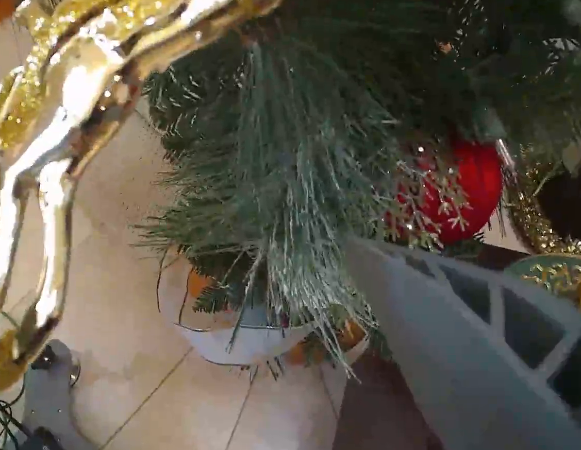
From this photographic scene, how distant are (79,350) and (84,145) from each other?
123.1cm

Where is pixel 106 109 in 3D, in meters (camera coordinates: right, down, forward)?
(-0.034, -0.021, 0.090)

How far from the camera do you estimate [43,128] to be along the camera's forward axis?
0.09m

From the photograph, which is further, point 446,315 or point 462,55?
point 462,55

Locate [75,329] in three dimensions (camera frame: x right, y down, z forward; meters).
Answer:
(-0.514, 0.273, 1.211)

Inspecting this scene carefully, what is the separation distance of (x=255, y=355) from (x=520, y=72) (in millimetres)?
415

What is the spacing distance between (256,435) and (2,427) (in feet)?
1.86

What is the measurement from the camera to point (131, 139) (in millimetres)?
1414

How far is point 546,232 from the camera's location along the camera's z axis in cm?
136.0

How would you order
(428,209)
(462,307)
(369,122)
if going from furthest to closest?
1. (428,209)
2. (369,122)
3. (462,307)

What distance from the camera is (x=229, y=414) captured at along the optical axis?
45.94 inches

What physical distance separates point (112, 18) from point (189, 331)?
52.7 centimetres

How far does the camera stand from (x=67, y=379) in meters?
1.07

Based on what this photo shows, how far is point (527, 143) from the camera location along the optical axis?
0.26 m

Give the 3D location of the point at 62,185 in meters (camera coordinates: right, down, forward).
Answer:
(-0.044, -0.006, 0.093)

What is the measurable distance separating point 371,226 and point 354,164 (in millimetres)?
38

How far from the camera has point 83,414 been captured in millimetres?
1129

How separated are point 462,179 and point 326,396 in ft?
3.36

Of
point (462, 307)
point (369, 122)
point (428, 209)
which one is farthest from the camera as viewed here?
point (428, 209)

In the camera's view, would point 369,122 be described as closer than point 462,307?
No

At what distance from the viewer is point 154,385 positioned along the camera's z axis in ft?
3.85

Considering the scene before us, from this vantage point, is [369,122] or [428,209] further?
[428,209]

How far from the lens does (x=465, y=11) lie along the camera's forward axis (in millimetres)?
220
